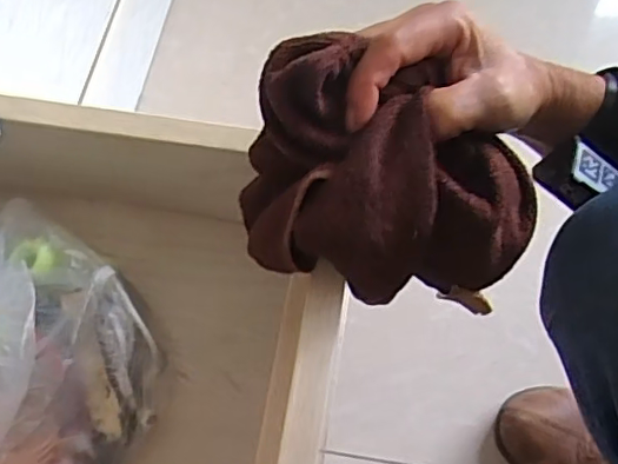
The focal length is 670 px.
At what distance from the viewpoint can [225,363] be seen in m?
0.489

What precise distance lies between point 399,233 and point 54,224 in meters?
0.259

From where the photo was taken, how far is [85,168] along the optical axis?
490 mm

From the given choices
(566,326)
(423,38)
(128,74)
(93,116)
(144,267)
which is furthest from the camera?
(128,74)

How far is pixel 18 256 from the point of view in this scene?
44.3cm

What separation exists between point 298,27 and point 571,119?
53.7 centimetres

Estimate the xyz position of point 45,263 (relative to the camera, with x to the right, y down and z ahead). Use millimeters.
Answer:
(-170, 20, 441)

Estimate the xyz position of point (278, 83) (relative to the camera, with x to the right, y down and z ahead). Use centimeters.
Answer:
(-1.4, -6.9, 31.3)

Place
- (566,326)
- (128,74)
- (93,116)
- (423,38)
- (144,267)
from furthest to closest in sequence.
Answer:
(128,74) → (144,267) → (93,116) → (423,38) → (566,326)

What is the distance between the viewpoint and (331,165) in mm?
322

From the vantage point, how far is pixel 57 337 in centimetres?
40.3

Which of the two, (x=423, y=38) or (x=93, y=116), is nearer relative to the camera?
(x=423, y=38)

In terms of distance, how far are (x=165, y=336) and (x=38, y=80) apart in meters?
0.242

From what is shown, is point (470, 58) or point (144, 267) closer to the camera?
point (470, 58)

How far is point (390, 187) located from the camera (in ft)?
1.029

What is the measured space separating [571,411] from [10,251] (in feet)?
1.543

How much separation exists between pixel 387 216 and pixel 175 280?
24.6 centimetres

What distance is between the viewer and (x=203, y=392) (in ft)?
1.568

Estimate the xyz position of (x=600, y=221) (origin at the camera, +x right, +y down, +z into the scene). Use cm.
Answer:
(12.6, -0.4, 28.5)

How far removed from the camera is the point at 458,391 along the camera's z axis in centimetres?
62.7

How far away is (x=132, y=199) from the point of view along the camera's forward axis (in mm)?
529
